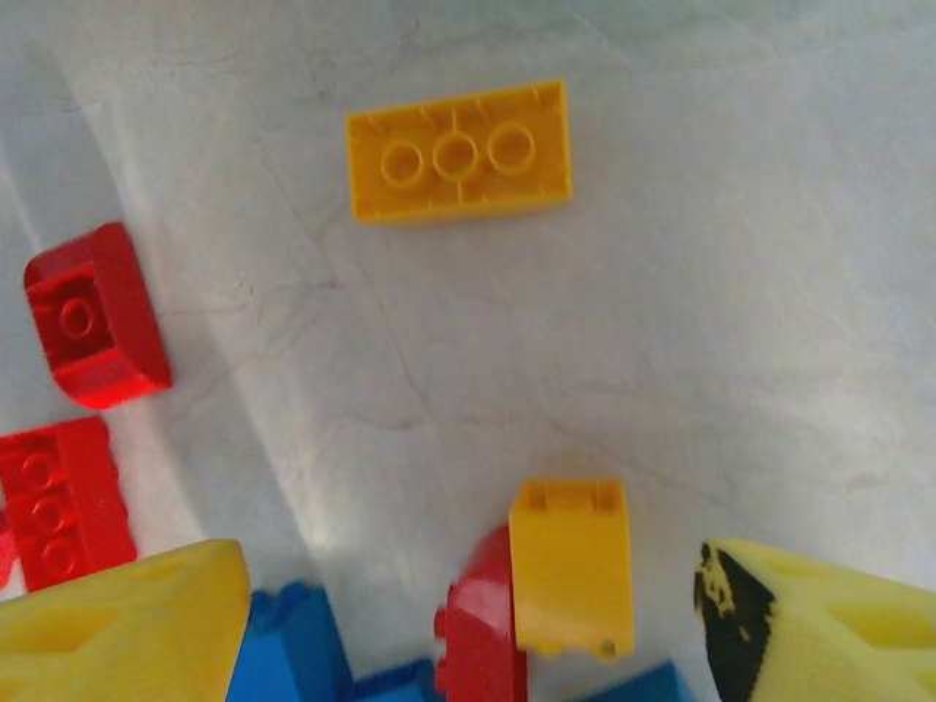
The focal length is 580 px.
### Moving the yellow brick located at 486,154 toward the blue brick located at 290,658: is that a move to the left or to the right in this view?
left

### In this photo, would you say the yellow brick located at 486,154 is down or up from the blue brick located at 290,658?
up

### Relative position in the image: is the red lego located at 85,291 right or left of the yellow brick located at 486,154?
left

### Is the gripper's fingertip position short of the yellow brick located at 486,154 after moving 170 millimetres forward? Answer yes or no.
No.

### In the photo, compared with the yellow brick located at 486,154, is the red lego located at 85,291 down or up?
down

